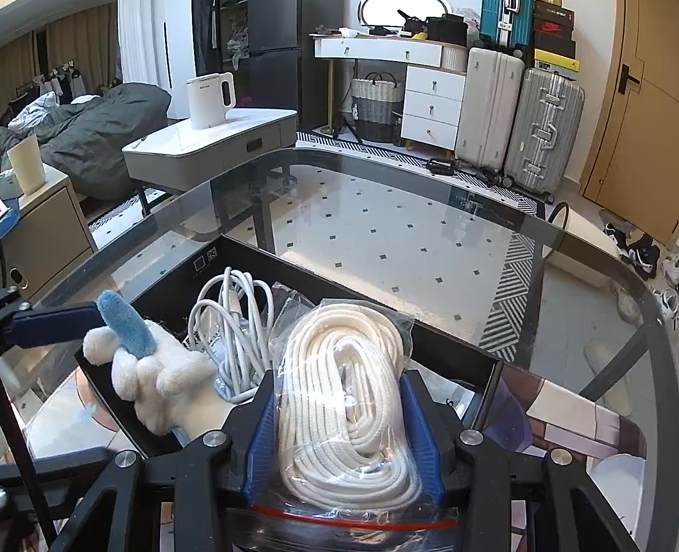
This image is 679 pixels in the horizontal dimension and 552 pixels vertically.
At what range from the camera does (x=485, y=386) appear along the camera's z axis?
122 mm

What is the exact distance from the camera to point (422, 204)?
0.41m

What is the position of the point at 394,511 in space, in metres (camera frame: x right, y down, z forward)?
(0.017, 0.071, 0.074)

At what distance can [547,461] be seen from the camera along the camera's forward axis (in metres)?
0.06

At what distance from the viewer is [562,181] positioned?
1.69m

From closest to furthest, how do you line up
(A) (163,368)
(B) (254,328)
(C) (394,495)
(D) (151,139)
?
(C) (394,495) < (A) (163,368) < (B) (254,328) < (D) (151,139)

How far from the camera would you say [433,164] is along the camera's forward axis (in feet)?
5.43

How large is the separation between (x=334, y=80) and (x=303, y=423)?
241.1 centimetres

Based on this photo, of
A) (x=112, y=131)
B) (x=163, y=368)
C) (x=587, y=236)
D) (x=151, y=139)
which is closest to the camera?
(x=163, y=368)

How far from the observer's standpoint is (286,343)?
0.12 m

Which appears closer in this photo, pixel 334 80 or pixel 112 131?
pixel 112 131

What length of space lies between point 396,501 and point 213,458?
0.184 feet

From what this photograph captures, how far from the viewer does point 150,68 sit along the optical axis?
7.711 feet

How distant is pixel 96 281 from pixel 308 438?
1.061 ft

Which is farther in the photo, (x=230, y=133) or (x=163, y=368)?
(x=230, y=133)

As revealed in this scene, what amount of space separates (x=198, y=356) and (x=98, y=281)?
271 mm

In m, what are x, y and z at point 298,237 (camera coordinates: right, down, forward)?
(-0.044, -0.042, 0.335)

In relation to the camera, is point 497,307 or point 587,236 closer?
point 497,307

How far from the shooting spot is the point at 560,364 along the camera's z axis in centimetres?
20.9

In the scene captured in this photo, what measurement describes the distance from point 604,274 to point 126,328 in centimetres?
51.6

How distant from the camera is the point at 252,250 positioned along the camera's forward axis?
0.581 ft

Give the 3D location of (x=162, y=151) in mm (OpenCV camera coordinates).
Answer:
(-620, -450, 908)

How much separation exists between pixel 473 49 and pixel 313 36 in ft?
3.37
